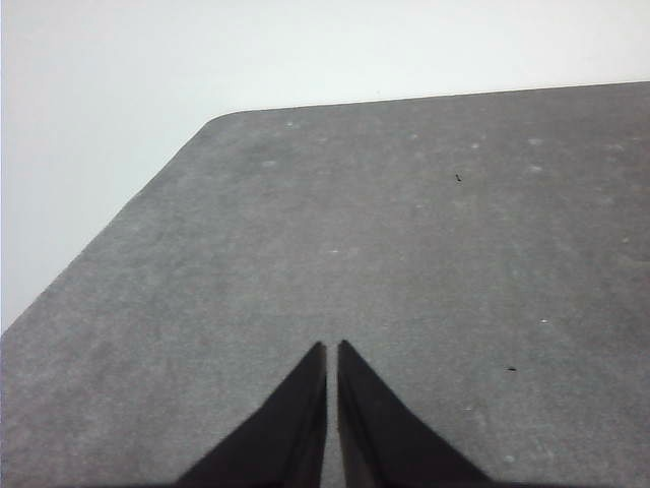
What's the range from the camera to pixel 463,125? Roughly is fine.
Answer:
57 cm.
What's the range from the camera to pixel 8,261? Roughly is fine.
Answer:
88 cm.
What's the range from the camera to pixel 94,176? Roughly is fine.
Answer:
80 cm.
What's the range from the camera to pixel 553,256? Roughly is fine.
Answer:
34 cm.
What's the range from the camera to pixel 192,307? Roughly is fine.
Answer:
33 cm.
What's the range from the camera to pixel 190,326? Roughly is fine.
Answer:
31 cm.
